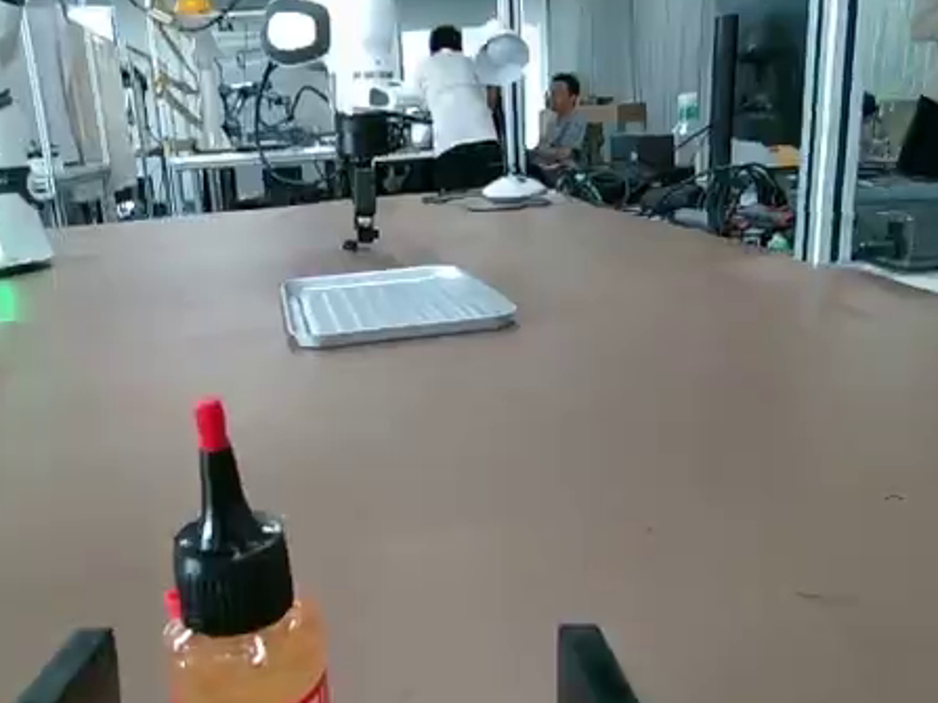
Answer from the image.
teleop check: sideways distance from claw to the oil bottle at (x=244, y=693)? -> Left by 1.9 cm.
